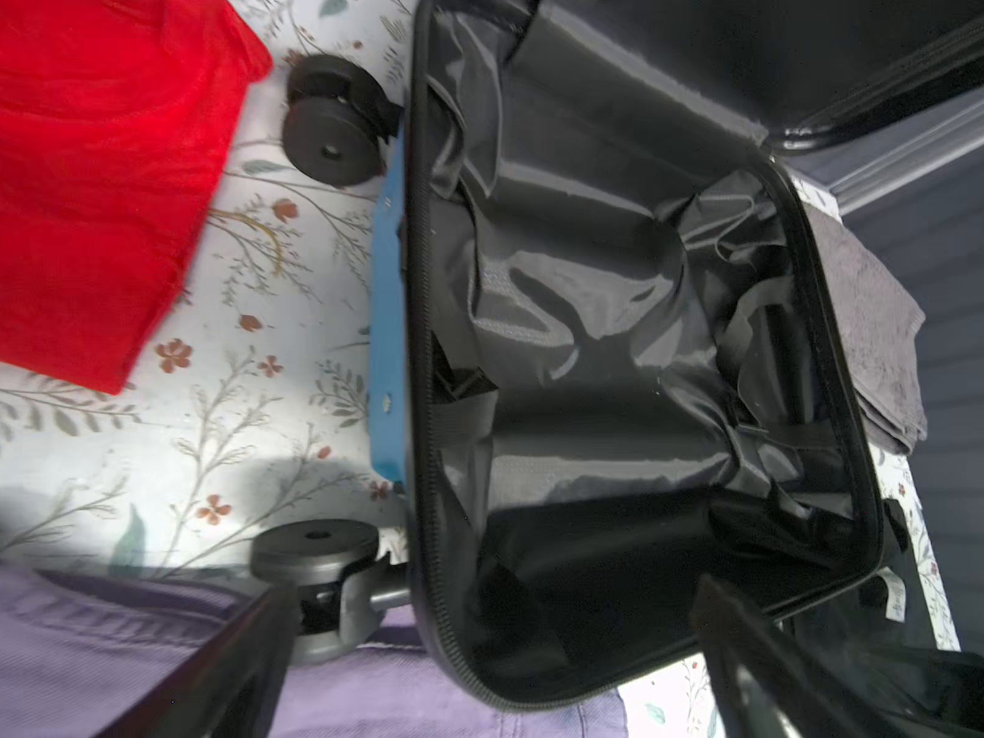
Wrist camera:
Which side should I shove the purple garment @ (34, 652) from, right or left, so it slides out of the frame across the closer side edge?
Right.
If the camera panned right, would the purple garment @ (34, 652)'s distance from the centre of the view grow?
Yes.
